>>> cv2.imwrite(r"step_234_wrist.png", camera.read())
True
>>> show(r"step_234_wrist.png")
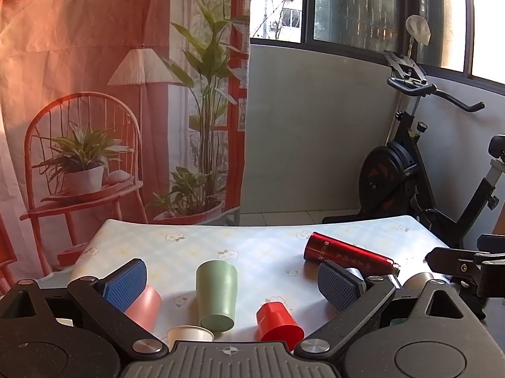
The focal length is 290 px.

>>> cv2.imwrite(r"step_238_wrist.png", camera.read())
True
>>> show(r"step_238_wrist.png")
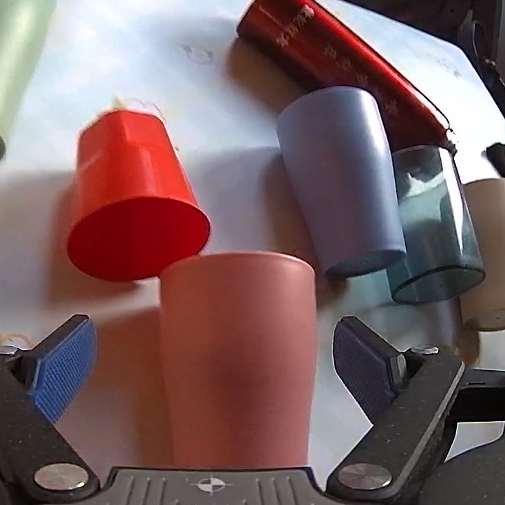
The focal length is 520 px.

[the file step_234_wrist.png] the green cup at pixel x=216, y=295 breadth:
61 mm
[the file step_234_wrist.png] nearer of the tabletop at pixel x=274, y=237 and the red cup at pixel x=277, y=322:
the red cup
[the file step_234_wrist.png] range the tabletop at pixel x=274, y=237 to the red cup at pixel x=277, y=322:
300 mm
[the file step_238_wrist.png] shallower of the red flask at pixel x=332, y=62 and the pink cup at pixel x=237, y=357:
the pink cup
